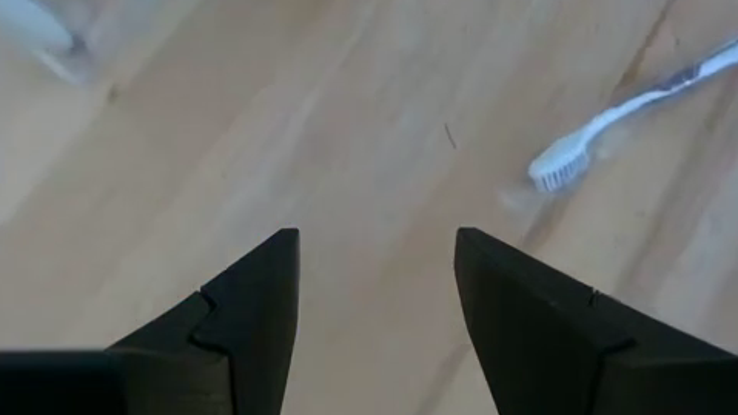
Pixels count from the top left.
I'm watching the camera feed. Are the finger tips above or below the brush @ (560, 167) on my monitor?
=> Below
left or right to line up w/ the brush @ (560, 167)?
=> Right
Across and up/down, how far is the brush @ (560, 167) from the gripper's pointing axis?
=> Right by 9.5 cm, down by 2.6 cm
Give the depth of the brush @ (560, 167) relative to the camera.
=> Roughly 22.7 cm
